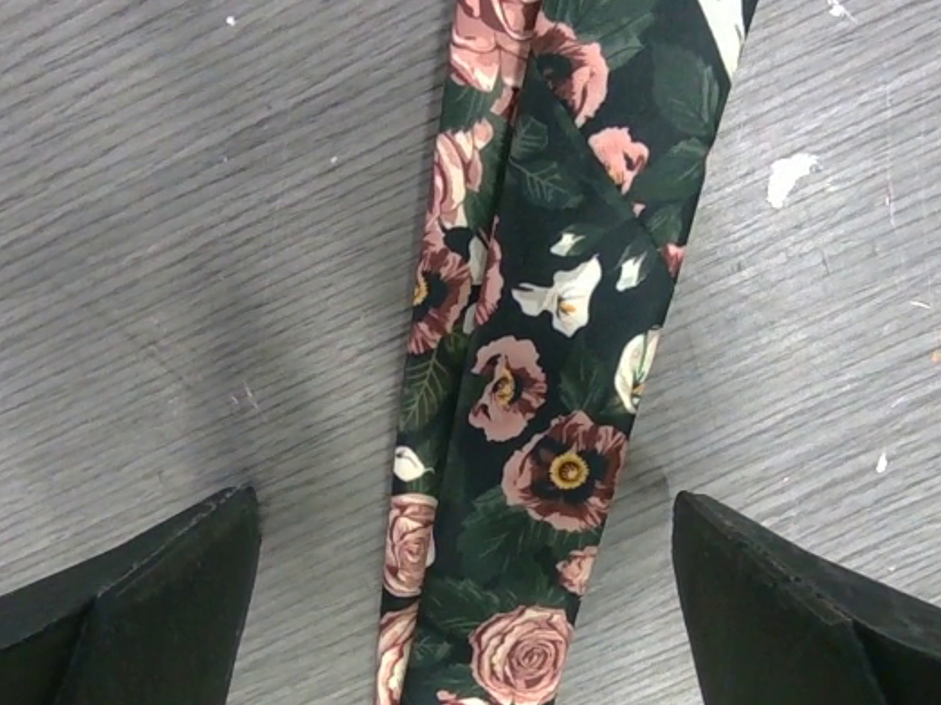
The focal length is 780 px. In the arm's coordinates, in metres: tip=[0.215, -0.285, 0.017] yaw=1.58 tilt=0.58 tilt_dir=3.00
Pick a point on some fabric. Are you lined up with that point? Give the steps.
Fabric: at (590, 58)
Where the gripper would land: (462, 509)
Error right in the picture ≈ 0.018 m
Error up in the picture ≈ 0.078 m
Picture right, in the arm's axes = (cos(yaw), sin(yaw)) = (cos(1.58), sin(1.58)) = (-0.009, 1.000)
Picture up, in the arm's axes = (-sin(yaw), cos(yaw)) = (-1.000, -0.009)
Move = error right · picture right + error up · picture up = 0.018 · (-0.009, 1.000) + 0.078 · (-1.000, -0.009) = (-0.078, 0.017) m
Target = tip + move = (0.215, -0.285) + (-0.078, 0.017) = (0.137, -0.268) m
Distance to move = √((-0.078)² + 0.017²) = 0.080 m
Lined up (within 0.02 m)? 0.080 ≥ 0.02, so no
